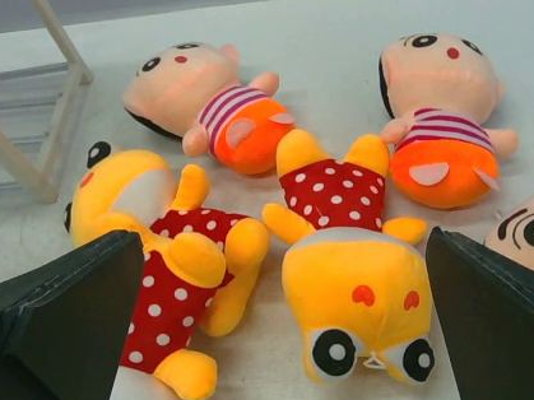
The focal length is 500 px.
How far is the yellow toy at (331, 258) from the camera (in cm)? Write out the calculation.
True size ~ 9.4 cm
Opposite edges: (284, 263), (417, 251)
Size in the image = sqrt((417 - 284)**2 + (263 - 251)**2) = 134 px
Depth = focal length * true size / size in the image = 500 * 9.4 / 134 = 35.1 cm
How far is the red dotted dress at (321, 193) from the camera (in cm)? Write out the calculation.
True size ~ 8.1 cm
Opposite edges: (284, 192), (383, 196)
Size in the image = sqrt((383 - 284)**2 + (196 - 192)**2) = 99 px
Depth = focal length * true size / size in the image = 500 * 8.1 / 99 = 40.9 cm
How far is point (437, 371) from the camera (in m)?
0.371
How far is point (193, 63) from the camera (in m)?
0.473
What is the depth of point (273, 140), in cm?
45.1
